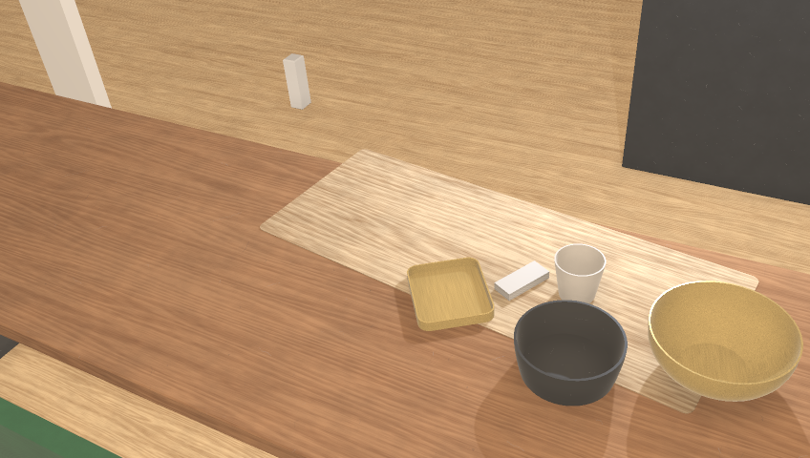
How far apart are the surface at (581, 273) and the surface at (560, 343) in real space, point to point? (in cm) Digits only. 12.0
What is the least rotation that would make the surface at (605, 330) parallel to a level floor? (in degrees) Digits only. 81
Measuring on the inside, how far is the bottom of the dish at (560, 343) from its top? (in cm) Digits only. 4.6
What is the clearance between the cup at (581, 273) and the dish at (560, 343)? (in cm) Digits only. 3.7
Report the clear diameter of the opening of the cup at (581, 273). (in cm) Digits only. 5.9
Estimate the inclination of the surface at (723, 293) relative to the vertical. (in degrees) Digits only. 8
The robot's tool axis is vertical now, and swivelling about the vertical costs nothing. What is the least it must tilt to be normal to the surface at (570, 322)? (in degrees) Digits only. 80
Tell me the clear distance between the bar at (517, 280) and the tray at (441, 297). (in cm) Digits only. 1.1
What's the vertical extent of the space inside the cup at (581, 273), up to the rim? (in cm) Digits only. 5.2
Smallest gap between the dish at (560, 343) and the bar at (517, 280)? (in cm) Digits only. 7.2
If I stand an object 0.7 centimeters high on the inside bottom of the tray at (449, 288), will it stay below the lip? Yes
